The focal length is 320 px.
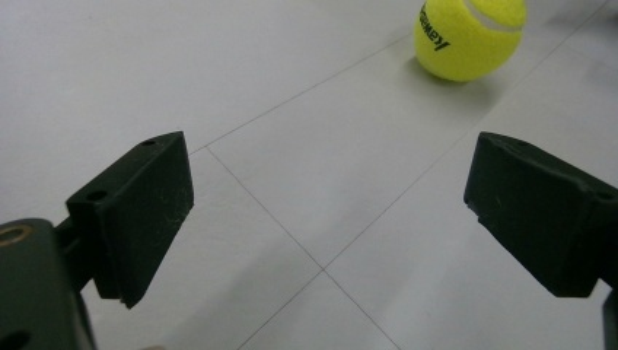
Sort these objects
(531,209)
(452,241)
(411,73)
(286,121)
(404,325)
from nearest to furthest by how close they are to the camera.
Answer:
(531,209), (404,325), (452,241), (286,121), (411,73)

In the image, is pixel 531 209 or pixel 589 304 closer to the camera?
pixel 531 209

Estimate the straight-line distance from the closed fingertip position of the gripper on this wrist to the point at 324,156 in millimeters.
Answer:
68

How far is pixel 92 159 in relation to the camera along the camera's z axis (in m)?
0.16

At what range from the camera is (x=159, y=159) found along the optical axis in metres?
0.08

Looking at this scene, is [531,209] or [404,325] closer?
[531,209]

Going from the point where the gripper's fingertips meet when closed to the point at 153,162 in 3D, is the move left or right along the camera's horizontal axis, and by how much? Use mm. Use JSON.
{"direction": "left", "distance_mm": 42}

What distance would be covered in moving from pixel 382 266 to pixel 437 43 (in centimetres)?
14.5

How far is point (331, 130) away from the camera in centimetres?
18.8

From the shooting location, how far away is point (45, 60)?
20.4 cm

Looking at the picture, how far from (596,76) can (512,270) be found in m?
0.22

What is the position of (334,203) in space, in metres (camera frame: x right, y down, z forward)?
(0.013, 0.014, 0.158)

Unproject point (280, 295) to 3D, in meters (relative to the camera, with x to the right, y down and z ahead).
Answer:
(-0.011, 0.049, 0.128)

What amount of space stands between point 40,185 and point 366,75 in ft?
0.66

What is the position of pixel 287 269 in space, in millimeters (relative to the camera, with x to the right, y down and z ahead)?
(-9, 40, 135)

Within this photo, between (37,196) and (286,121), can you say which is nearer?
(37,196)

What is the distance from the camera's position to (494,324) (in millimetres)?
131

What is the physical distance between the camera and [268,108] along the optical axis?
0.634 feet

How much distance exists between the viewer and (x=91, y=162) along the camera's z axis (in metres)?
0.16

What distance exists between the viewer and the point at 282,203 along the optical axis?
0.15 metres

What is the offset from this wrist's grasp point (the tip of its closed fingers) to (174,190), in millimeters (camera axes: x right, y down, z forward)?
(-41, 9, -22)

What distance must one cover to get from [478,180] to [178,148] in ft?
0.28

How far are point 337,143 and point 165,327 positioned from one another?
0.398 ft

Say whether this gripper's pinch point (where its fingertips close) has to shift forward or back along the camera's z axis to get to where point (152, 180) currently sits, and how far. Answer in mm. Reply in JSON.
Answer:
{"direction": "back", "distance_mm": 32}

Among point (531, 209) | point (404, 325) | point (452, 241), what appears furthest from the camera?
point (452, 241)

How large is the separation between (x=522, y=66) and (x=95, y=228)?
1.010ft

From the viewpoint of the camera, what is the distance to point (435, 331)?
127 mm
